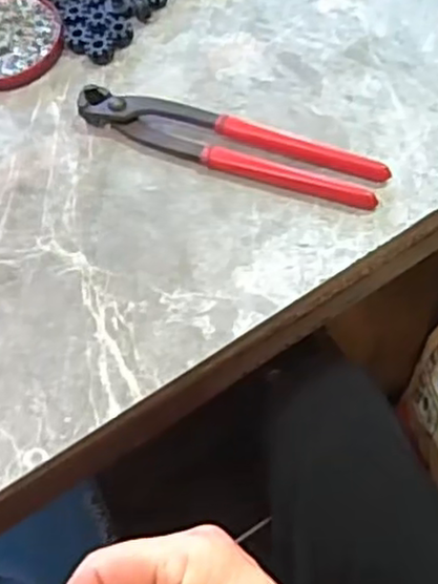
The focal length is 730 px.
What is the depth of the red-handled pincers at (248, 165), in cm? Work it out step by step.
Edges: (79, 94), (385, 182)
True size ≈ 19.9 cm
Size in pixels = √((385 - 79)² + (182 - 94)²) = 318 px
Distance from the camera = focal length × true size / size in pixels = 730 × 19.9 / 318 = 45.7 cm
